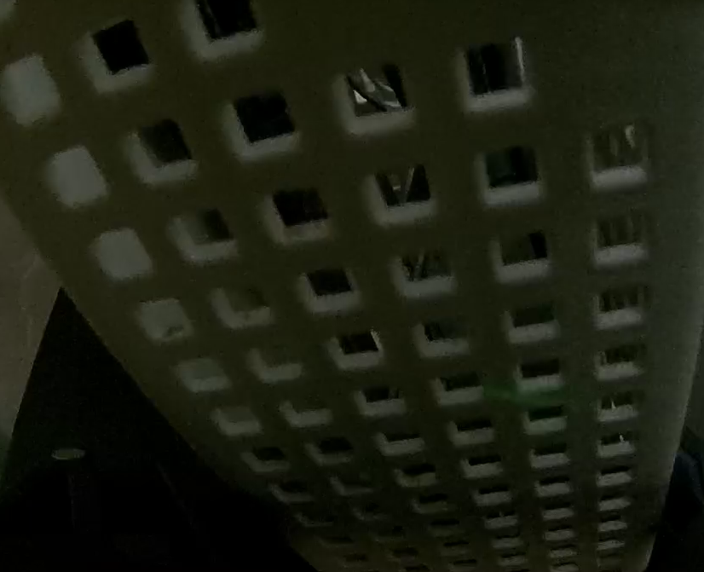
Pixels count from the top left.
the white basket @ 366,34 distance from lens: 4.6 centimeters.
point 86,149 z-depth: 5.5 centimeters.
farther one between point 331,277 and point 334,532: Point 334,532.
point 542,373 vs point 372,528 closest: Point 542,373.
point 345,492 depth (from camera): 8.7 centimeters.
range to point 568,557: 9.7 centimeters.
